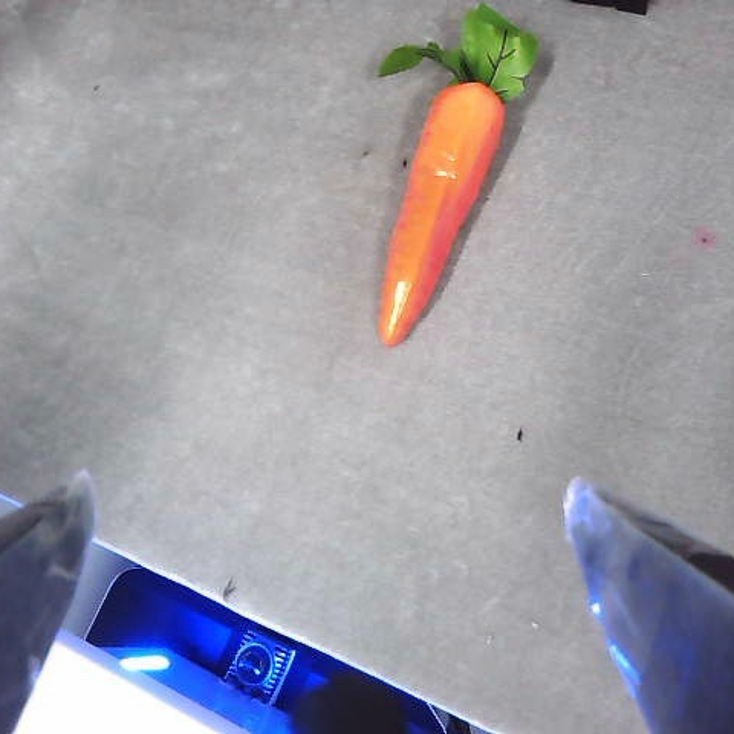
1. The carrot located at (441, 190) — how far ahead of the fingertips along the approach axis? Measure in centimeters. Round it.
Approximately 24 cm.
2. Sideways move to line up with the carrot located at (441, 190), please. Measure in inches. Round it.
It's 2 in right.
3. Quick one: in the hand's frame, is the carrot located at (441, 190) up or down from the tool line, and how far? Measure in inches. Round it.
You'd move 1 in up.
